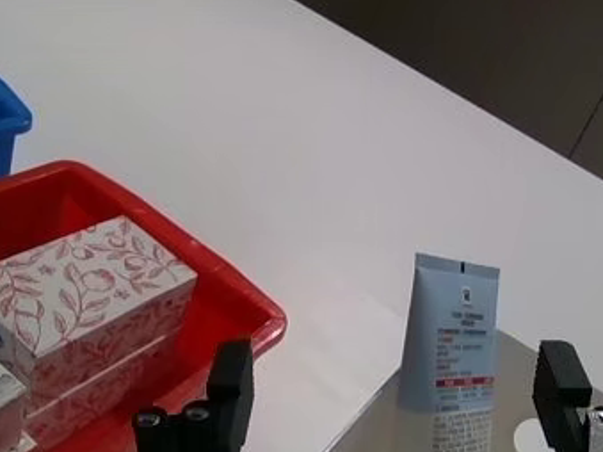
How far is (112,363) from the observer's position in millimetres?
356

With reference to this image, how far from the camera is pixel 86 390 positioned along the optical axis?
1.143 feet

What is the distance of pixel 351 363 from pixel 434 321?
20.4cm

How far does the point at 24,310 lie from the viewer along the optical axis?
1.060 feet

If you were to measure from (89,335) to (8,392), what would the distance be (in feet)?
0.15

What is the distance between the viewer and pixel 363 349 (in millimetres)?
521

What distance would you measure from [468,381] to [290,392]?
0.560ft

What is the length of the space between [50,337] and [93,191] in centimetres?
12.4

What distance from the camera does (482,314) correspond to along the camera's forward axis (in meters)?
0.34

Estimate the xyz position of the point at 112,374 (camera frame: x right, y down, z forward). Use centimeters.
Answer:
(-9.2, 7.3, 35.9)

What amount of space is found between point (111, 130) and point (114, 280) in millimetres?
354

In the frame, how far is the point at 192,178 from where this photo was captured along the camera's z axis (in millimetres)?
653

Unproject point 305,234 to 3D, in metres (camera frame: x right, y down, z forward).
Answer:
(0.004, 0.006, 0.627)

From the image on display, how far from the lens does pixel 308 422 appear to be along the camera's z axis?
45.0 cm

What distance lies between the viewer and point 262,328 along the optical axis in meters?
0.37

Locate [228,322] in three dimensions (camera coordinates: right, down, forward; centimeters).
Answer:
(-3.9, 5.2, 39.0)

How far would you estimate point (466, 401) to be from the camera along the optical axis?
1.043 ft

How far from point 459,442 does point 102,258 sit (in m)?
0.20
